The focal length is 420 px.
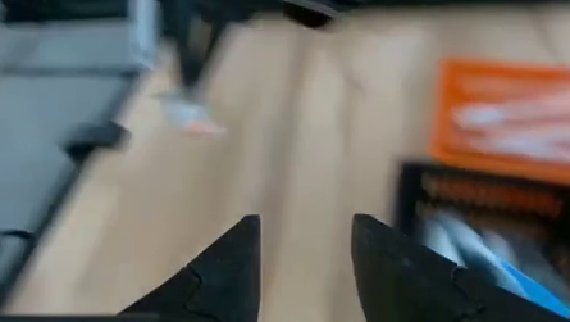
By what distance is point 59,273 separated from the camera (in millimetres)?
290

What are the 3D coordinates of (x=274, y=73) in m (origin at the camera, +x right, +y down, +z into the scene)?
(-0.011, -0.091, 0.431)

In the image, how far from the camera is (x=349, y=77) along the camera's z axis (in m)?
0.41

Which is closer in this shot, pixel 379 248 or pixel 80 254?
pixel 379 248

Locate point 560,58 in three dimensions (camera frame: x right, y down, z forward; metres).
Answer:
(0.262, -0.098, 0.403)

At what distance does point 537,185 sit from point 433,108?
0.462 ft

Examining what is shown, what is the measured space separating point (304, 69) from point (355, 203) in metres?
0.18

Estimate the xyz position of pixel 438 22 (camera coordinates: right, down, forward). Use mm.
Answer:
(171, -154, 467)

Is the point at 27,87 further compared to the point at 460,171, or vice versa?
the point at 27,87

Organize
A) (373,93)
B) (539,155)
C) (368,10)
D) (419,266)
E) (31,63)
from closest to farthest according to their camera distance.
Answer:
(419,266), (539,155), (373,93), (368,10), (31,63)

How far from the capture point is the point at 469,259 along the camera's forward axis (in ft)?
0.79

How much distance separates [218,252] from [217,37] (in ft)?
0.57

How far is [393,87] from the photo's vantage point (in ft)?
1.30

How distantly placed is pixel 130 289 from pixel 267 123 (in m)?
0.18

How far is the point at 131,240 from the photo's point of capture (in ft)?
1.00

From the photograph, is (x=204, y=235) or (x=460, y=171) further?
(x=204, y=235)

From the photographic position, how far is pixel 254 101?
0.40 meters

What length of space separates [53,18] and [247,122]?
1.279ft

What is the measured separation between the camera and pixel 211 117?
1.291ft

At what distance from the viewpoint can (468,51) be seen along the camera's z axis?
425 mm

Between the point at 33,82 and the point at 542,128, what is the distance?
219.7cm

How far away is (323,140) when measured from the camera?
0.36 metres

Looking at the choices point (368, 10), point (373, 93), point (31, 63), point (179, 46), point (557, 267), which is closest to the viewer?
point (179, 46)
